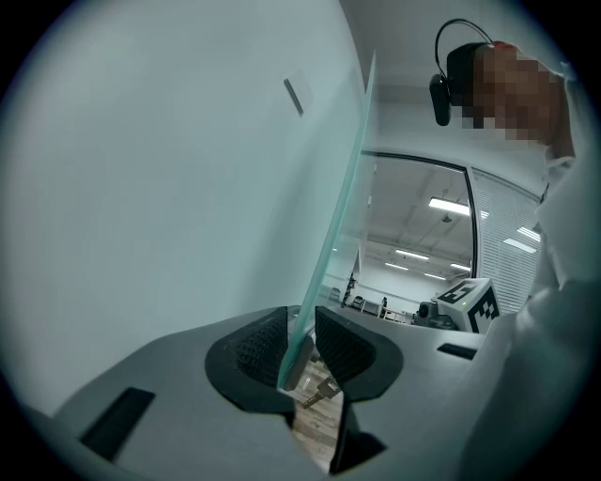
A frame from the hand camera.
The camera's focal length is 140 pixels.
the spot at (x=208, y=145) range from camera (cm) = 12.9
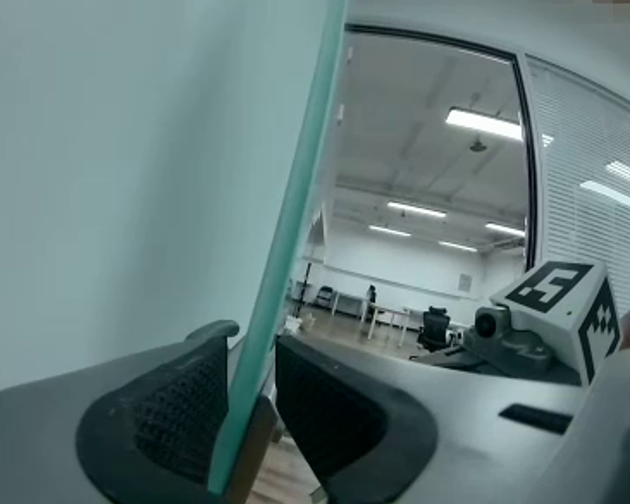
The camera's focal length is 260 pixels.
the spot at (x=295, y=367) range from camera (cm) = 10.3
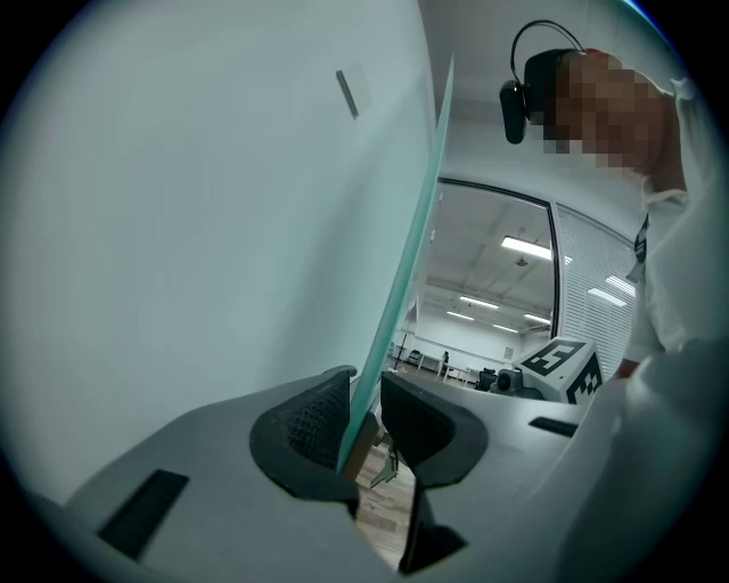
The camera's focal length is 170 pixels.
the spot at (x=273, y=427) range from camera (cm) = 5.0
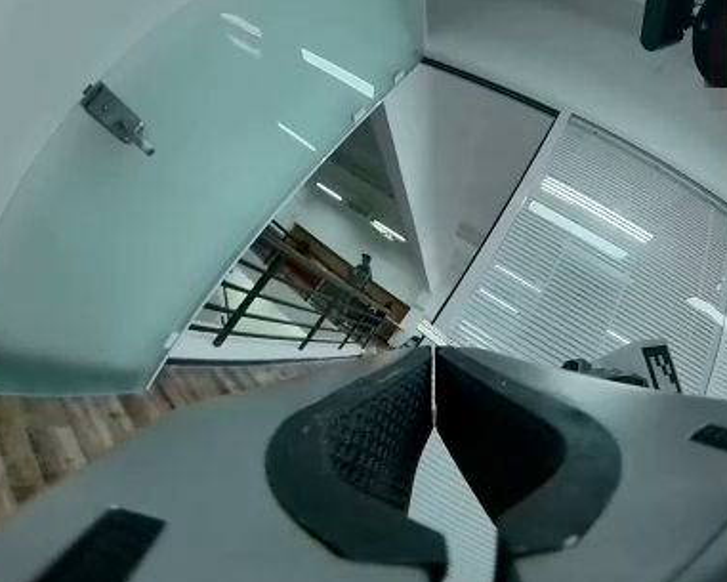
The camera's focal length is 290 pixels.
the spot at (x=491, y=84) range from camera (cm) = 116.8
